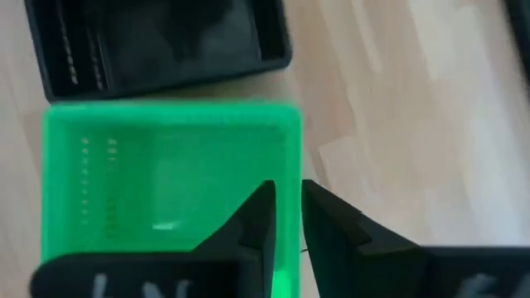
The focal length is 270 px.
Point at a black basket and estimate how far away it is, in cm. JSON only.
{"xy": [120, 48], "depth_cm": 21.6}
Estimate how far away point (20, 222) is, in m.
0.257
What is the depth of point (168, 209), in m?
0.236
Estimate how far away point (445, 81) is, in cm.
26.7
